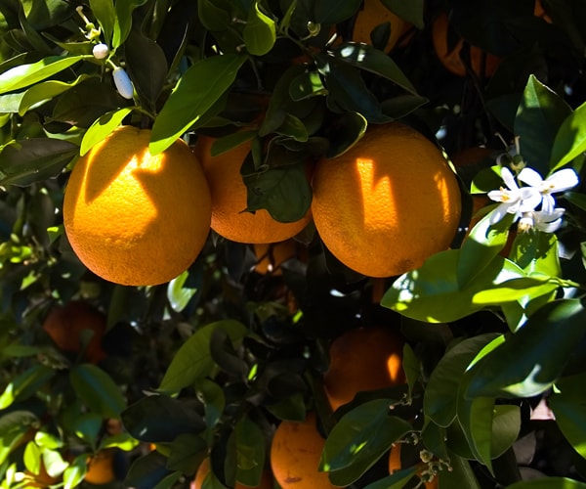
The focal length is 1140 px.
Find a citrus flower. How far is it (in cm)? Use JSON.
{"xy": [549, 184], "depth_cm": 55.1}
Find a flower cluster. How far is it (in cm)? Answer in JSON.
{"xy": [532, 199], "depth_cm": 54.7}
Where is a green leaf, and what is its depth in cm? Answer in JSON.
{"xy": [539, 123], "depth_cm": 60.8}
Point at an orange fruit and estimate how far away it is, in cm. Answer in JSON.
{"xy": [136, 208], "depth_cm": 63.4}
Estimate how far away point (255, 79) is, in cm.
70.4
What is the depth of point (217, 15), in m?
0.64
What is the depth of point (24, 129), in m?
0.73
